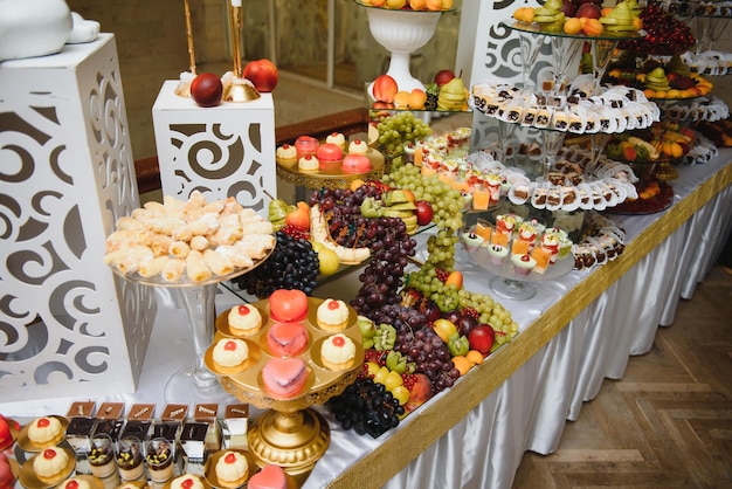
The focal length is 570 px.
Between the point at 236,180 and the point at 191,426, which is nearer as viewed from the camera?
the point at 191,426

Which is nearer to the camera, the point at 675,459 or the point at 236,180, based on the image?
the point at 236,180

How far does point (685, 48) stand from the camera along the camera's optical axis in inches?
88.2

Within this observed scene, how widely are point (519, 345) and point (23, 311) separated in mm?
1155

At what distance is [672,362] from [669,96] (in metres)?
1.23

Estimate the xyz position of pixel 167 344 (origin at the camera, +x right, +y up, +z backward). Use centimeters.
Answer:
(-47, -24, -136)

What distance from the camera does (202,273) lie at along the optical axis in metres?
0.94

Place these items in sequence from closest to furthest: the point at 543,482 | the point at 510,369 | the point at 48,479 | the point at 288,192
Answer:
the point at 48,479 < the point at 510,369 < the point at 543,482 < the point at 288,192

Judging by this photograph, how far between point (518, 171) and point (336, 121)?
2.87ft

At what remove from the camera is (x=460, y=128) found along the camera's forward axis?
1.90 meters

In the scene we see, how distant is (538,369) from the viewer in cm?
180

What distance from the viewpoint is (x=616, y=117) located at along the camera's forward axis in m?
1.62

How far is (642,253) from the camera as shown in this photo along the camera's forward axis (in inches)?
83.6

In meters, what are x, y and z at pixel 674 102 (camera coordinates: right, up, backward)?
(1.36, 0.63, -2.52)

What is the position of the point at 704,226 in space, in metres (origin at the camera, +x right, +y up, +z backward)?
(1.74, 0.09, -2.94)

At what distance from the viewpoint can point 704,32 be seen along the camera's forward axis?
9.81 feet

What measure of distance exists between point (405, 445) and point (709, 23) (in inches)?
114

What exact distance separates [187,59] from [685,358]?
18.1ft

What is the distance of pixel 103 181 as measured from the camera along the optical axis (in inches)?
41.3

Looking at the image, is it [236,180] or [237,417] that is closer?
[237,417]

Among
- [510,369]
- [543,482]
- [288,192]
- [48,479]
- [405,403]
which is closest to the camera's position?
[48,479]

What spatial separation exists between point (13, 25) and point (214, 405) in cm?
73

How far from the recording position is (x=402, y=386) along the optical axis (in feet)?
3.91
